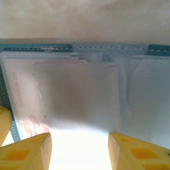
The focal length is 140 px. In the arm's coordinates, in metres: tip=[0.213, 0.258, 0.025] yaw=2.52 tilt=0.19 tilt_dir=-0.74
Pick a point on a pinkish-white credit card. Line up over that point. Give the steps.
Pinkish-white credit card: pixel (22, 102)
Where the gripper would land: (82, 129)
Error right in the picture ≈ -0.043 m
Error up in the picture ≈ 0.019 m
Picture right, in the arm's axes = (cos(yaw), sin(yaw)) = (cos(2.52), sin(2.52)) = (-0.813, 0.582)
Picture up, in the arm's axes = (-sin(yaw), cos(yaw)) = (-0.582, -0.813)
Move = error right × picture right + error up × picture up = -0.043 × (-0.813, 0.582) + 0.019 × (-0.582, -0.813) = (0.024, -0.040) m
Target = tip + move = (0.213, 0.258) + (0.024, -0.040) = (0.237, 0.218) m
Length of the move = √(0.024² + (-0.040)²) = 0.047 m
Lined up before the move (within 0.02 m)? 0.047 ≥ 0.02, so no
